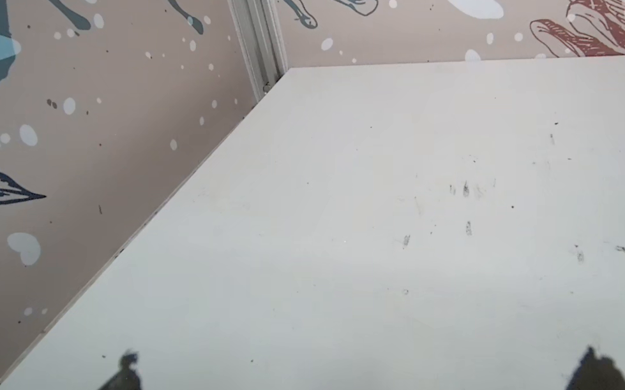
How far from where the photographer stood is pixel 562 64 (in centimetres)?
40.0

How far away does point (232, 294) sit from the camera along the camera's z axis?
0.276 m

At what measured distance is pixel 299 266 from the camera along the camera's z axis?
11.00 inches

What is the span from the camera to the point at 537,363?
198 mm

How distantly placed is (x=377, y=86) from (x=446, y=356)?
0.300 metres

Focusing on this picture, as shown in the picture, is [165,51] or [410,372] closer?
[410,372]

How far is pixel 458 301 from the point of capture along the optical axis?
233 mm

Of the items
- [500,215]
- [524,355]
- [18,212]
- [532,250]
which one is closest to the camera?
[524,355]

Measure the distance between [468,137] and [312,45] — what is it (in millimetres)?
287

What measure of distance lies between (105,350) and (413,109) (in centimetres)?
29.7

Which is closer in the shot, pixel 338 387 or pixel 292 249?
pixel 338 387

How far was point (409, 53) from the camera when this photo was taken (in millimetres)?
514

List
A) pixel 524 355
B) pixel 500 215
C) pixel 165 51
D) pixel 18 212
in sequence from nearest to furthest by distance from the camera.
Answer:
1. pixel 524 355
2. pixel 500 215
3. pixel 18 212
4. pixel 165 51

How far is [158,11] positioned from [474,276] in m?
0.375

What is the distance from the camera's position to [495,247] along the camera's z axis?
0.253m

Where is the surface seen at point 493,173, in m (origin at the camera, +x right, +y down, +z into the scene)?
(0.133, -0.015, 0.304)

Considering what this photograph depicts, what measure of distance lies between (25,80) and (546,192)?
37.6cm

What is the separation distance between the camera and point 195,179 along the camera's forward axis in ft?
1.270

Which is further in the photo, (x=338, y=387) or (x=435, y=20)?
(x=435, y=20)

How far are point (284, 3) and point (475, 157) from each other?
33.9cm

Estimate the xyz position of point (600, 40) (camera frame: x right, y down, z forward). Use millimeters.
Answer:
(315, -157, 427)

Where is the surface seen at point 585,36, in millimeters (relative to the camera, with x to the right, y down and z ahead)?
(301, -162, 431)

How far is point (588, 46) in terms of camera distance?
17.09 inches
